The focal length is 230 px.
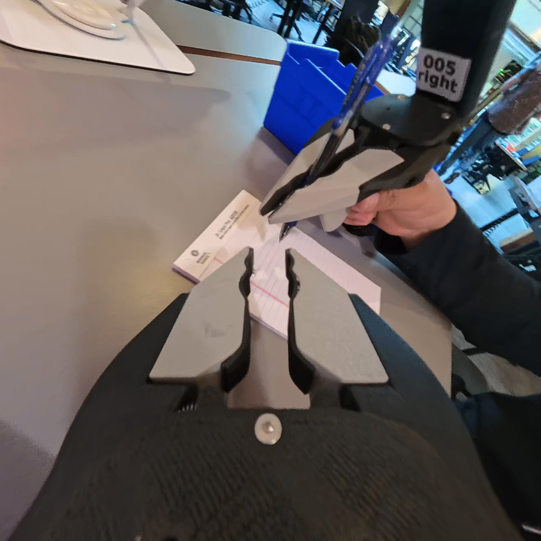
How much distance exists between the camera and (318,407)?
0.06 metres

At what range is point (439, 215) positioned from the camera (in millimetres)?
214

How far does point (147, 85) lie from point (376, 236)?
0.35m

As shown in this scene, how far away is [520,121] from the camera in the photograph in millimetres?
2458

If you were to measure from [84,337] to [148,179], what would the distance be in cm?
14.5

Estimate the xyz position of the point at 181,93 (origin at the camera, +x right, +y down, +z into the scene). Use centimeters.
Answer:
(-11.9, -23.6, 30.3)

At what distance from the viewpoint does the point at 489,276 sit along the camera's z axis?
28.0 cm

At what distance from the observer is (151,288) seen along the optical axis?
16.3cm

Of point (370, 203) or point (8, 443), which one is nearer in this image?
point (8, 443)

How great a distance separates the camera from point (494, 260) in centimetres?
27.7

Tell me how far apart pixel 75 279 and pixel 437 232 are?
34.3 centimetres

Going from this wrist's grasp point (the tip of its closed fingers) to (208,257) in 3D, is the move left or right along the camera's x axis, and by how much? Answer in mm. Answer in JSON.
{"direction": "left", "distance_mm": 53}

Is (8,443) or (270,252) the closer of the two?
(8,443)

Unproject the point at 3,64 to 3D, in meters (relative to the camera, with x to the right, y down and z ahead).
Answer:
(-0.234, -0.181, 0.199)

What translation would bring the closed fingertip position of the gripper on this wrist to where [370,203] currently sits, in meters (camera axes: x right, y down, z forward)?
(0.082, -0.041, 0.033)

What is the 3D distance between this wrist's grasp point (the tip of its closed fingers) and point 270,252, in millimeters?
78

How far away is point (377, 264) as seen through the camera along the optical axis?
311 mm

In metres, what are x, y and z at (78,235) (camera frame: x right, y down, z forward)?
(-0.134, -0.024, 0.158)

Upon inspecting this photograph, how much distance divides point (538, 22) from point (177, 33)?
808.1cm

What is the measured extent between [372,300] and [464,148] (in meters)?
3.72

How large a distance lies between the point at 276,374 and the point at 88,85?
336 millimetres

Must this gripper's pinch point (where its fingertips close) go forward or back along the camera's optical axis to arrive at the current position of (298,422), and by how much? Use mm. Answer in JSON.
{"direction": "back", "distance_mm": 102}

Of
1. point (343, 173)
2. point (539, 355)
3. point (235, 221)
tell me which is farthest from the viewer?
point (539, 355)

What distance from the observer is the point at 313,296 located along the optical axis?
9.4cm

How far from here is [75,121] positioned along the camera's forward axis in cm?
20.4

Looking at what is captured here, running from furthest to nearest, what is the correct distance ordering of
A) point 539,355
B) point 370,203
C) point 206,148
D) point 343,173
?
1. point 539,355
2. point 206,148
3. point 370,203
4. point 343,173

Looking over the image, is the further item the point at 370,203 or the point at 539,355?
the point at 539,355
